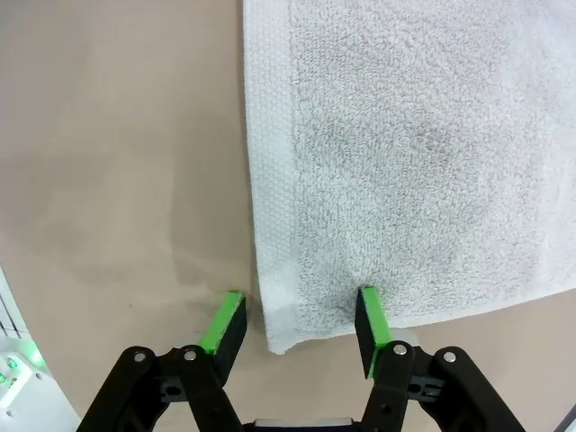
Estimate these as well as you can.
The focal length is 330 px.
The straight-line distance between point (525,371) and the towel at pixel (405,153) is 22.7 cm.
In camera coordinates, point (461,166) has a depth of 13.2 cm.
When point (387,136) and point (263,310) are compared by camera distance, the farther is point (263,310).
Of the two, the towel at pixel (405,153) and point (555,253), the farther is point (555,253).
